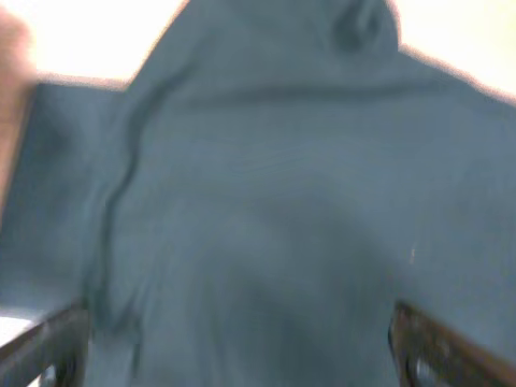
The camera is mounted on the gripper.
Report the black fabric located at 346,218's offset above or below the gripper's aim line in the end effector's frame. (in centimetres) Down: 8.5 cm
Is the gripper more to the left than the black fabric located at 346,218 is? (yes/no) Yes
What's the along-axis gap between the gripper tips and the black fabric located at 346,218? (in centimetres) 20.1 cm
